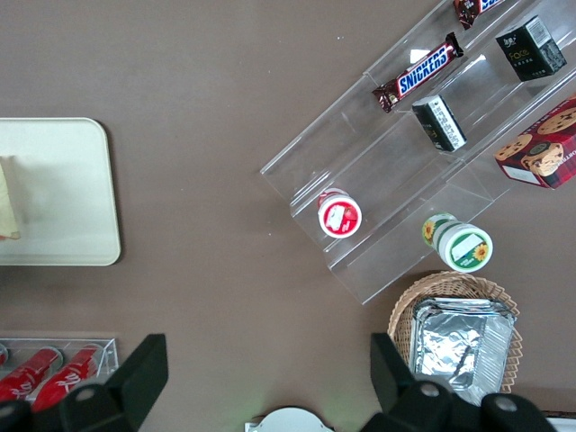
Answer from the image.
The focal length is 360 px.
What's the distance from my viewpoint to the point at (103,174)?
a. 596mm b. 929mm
a
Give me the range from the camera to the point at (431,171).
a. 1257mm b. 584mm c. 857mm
b
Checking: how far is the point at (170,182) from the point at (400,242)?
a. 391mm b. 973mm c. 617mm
a
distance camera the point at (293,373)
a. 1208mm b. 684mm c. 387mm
b
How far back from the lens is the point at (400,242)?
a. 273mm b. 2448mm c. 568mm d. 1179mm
c
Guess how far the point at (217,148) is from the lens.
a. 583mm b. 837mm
a
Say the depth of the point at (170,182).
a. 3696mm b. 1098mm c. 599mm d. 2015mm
c
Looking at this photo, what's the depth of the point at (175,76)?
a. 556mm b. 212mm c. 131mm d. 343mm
a
